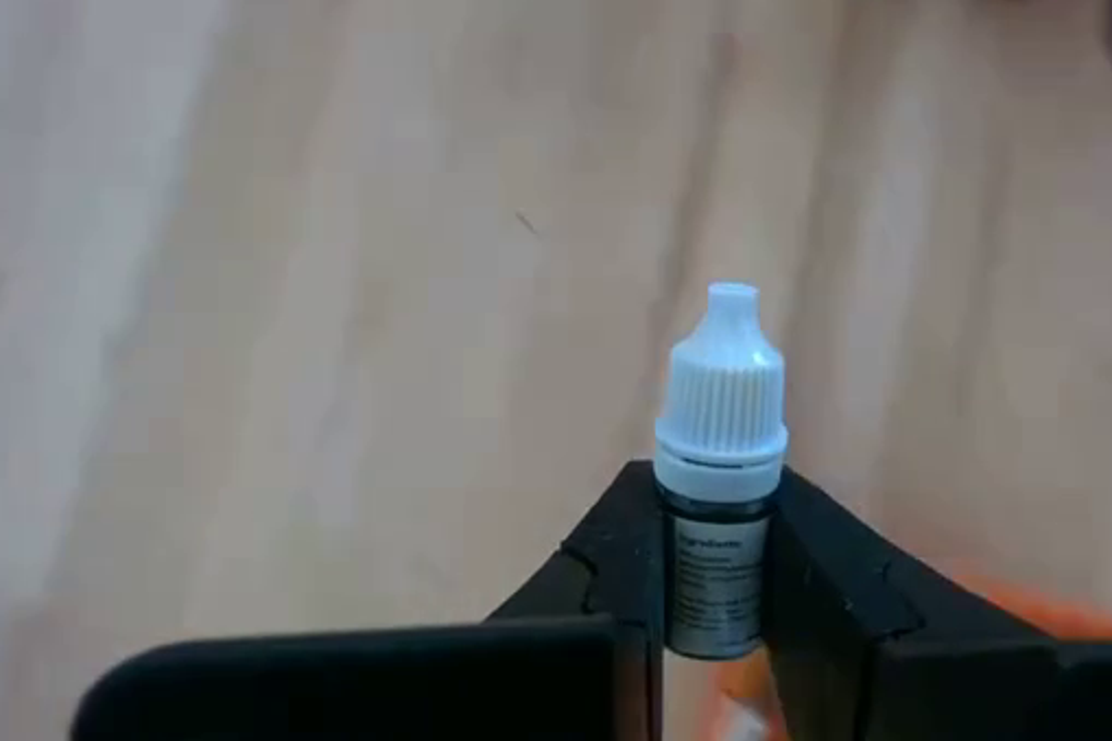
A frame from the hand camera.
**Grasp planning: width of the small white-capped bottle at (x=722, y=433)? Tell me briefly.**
About 1.6 cm across.

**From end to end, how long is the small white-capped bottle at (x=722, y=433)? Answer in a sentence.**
It measures roughly 4.8 cm.

